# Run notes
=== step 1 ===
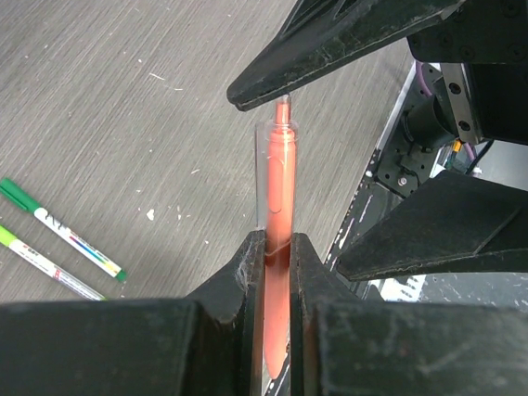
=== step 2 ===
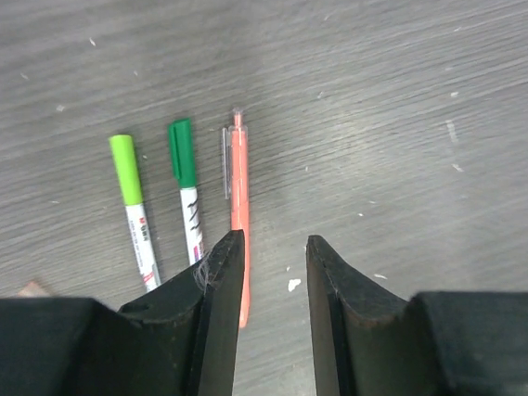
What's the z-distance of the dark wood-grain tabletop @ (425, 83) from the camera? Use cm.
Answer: 23.6
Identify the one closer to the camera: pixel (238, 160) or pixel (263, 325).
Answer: pixel (238, 160)
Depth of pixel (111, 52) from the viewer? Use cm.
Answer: 21.1
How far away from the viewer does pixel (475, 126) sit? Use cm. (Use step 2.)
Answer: 24.6
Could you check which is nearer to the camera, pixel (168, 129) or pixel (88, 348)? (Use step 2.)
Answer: pixel (88, 348)
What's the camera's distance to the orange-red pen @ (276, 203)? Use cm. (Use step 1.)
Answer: 13.1
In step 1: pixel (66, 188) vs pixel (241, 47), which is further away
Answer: pixel (241, 47)
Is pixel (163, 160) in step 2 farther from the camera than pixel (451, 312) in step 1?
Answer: yes
